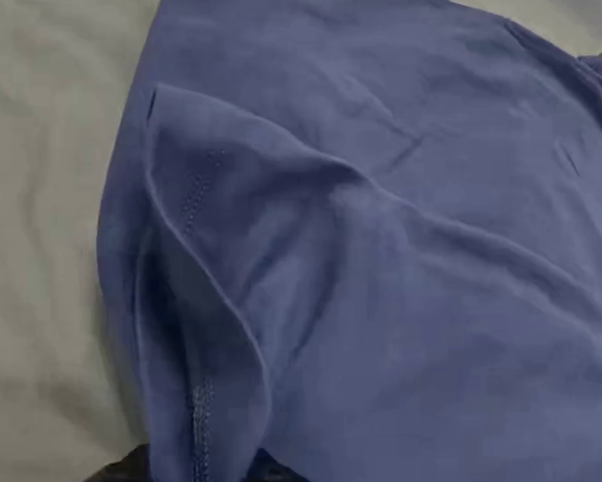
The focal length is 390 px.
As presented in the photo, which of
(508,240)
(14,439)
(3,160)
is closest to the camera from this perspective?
(14,439)

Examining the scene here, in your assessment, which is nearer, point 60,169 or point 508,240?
point 60,169

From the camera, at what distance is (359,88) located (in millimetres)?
173

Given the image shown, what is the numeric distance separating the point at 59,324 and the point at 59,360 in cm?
1.1

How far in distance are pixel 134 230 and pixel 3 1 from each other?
164 mm

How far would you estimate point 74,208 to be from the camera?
0.108 metres

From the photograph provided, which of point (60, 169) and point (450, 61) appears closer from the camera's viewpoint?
point (60, 169)

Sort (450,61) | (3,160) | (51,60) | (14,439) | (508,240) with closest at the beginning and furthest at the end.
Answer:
(14,439)
(3,160)
(51,60)
(508,240)
(450,61)

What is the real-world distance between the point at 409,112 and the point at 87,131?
143 millimetres

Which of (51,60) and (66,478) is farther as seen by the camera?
(51,60)

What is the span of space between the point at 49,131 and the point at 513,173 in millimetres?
216

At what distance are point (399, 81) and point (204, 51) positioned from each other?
9.5 cm

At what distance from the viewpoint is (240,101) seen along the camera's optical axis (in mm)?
147

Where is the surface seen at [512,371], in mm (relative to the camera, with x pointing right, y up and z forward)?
(97, -53, 153)

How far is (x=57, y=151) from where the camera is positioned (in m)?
0.113

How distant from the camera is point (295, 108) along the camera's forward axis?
155mm

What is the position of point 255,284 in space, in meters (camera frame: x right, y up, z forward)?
(-0.015, -0.014, 0.129)

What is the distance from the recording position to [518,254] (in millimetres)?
172

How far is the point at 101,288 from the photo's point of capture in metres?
0.104

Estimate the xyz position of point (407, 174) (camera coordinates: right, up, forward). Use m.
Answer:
(0.047, 0.029, 0.168)

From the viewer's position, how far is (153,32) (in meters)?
0.148

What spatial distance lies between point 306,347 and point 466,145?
0.433 feet

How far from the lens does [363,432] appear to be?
0.130 m
